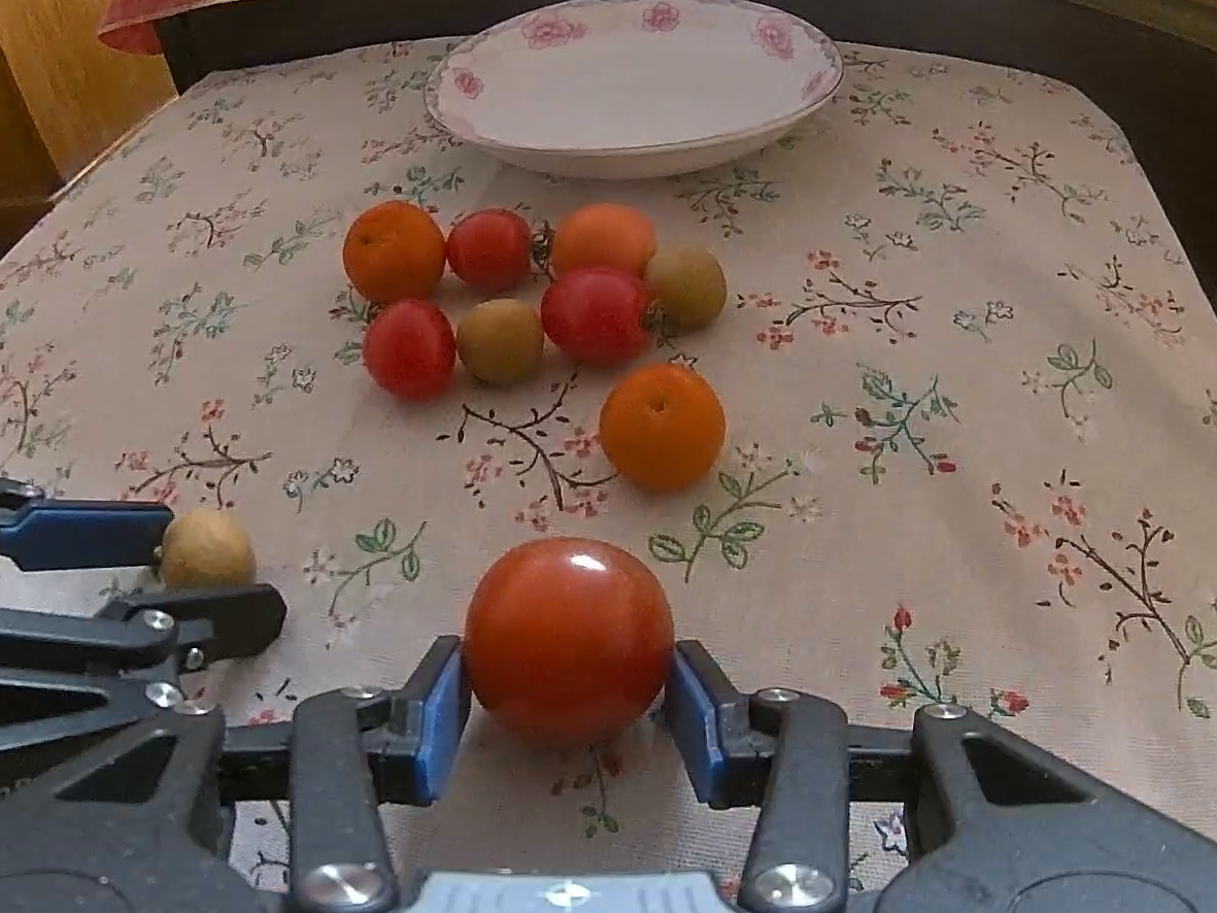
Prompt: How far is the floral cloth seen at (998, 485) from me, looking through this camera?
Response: About 18.2 cm

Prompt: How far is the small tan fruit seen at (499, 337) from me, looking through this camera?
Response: About 22.1 cm

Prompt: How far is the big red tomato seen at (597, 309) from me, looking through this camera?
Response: About 21.6 cm

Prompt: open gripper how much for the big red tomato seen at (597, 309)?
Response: About 3.1 cm

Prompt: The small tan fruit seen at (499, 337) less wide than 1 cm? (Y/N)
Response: N

